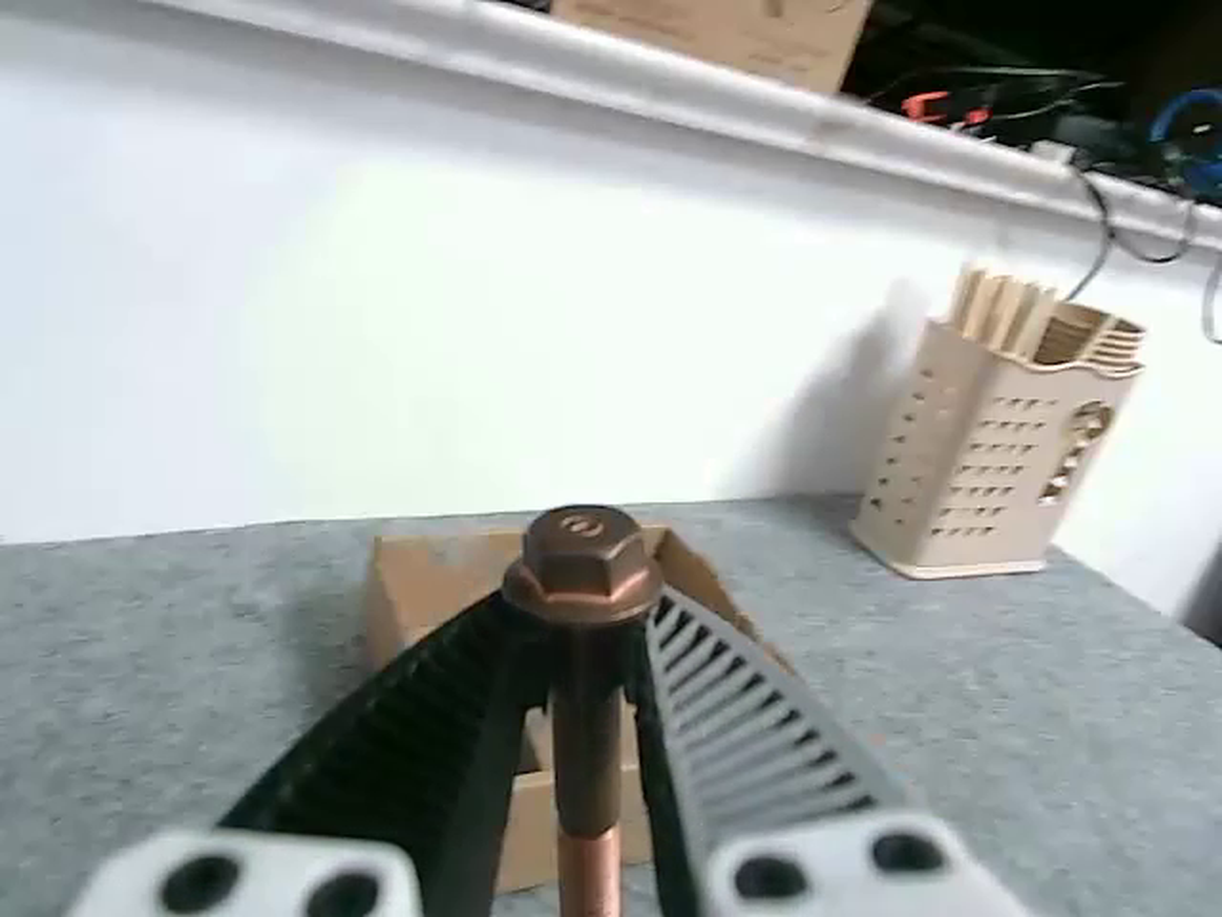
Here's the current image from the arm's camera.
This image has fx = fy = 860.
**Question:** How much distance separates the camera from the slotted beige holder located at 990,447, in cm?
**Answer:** Roughly 56.5 centimetres.

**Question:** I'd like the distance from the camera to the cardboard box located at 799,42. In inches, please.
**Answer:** About 21.2 inches.

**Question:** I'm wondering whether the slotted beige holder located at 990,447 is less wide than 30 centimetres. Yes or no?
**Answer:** Yes

